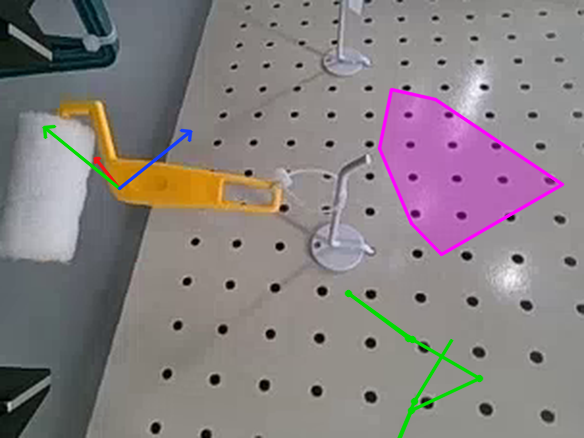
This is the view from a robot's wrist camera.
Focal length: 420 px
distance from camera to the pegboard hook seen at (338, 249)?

26.9 centimetres or so.

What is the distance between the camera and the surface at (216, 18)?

Somewhere near 40.5 centimetres.

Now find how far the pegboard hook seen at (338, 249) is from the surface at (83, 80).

I'd say 33.2 centimetres.

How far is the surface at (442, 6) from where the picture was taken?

Around 38.6 centimetres.

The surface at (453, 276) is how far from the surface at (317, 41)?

Straight line: 23.8 centimetres.

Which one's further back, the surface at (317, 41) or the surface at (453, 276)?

It's the surface at (317, 41).

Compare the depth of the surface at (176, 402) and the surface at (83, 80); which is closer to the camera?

Going with the surface at (176, 402).

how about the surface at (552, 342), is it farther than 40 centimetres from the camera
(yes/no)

no

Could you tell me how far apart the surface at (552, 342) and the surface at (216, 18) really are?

Somewhere around 38.0 centimetres.

